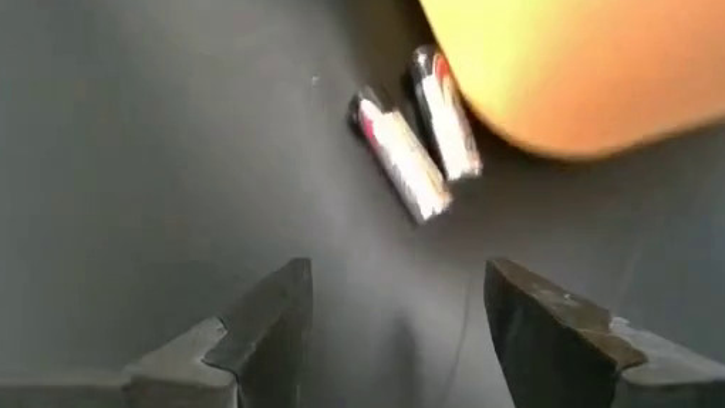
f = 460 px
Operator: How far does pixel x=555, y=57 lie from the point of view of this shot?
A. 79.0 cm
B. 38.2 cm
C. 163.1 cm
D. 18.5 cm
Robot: D.
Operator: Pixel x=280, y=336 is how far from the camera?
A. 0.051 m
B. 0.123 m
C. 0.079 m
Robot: C.
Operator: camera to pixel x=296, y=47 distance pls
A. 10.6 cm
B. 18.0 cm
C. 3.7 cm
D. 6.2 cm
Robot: B.
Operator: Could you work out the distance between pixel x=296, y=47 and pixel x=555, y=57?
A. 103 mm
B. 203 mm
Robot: A.
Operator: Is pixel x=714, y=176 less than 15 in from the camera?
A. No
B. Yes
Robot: B.
